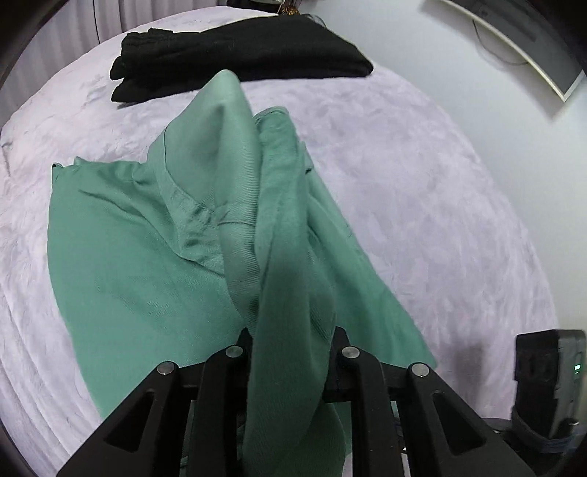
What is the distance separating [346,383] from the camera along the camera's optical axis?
0.069 metres

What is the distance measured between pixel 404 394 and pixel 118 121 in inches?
14.34

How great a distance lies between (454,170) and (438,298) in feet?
0.548

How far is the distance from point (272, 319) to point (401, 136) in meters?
0.263

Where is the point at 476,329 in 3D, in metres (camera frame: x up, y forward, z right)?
(-0.082, 0.168, 0.189)

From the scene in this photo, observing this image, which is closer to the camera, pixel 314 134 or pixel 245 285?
pixel 245 285

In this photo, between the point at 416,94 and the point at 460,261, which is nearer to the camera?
the point at 460,261

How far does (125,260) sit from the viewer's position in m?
0.145

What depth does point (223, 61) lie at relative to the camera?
209 mm

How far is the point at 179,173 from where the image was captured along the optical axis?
0.146 m

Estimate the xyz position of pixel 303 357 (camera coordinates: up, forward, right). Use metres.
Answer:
(-0.037, 0.074, 0.003)

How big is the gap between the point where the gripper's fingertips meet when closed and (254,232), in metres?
0.054

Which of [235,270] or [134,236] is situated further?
[134,236]

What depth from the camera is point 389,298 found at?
17.4 cm

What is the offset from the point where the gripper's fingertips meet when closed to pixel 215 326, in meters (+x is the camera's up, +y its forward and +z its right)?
(-0.015, 0.007, -0.051)

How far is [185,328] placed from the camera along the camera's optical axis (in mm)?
134

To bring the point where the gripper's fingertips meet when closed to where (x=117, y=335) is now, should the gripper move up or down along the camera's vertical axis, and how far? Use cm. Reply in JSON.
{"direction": "down", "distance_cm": 3.0}

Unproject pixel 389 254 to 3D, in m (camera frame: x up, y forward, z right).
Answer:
(-0.003, 0.188, 0.084)

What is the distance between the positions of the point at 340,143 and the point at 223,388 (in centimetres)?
22.9

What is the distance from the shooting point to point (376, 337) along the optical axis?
0.159 metres

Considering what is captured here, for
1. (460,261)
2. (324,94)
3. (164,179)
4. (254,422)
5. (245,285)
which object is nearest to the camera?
(254,422)

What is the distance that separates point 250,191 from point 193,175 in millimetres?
63

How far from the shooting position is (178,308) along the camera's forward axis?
0.139m

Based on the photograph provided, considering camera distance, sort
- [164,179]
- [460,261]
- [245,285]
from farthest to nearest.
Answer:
[460,261] → [164,179] → [245,285]

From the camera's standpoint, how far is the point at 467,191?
0.216m

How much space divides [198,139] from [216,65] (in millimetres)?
186

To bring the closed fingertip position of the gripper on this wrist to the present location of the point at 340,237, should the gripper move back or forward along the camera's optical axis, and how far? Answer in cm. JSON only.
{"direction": "forward", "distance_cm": 4.8}
